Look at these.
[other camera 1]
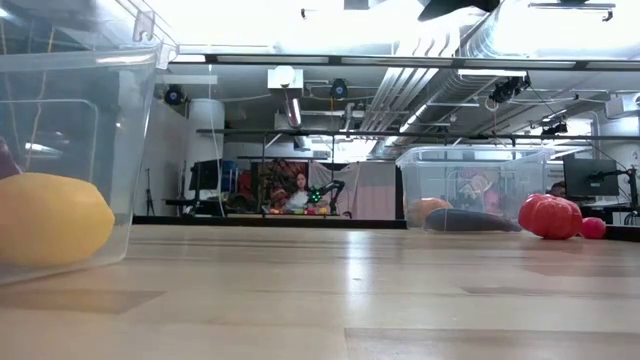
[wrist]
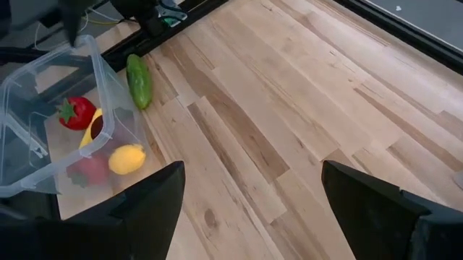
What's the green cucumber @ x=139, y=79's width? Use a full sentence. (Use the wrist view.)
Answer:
A grasp on the green cucumber @ x=139, y=79 requires a jaw opening of about 1.9 in.
